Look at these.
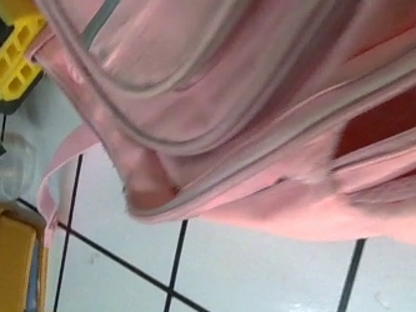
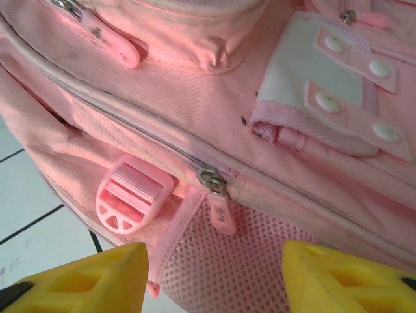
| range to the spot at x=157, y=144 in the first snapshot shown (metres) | 0.208 |
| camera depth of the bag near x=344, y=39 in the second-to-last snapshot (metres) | 0.132 |
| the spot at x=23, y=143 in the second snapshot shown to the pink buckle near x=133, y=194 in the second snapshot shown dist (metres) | 0.071 |
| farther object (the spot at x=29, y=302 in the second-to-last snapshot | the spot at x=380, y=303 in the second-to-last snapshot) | spot at x=29, y=302 in the second-to-last snapshot |
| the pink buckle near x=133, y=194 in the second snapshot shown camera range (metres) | 0.130 |
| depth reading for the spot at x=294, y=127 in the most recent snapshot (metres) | 0.114 |
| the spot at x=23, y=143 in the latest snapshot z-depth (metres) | 0.141 |
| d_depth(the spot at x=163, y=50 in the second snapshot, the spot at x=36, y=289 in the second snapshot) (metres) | 0.061 |
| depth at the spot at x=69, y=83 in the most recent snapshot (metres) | 0.123 |
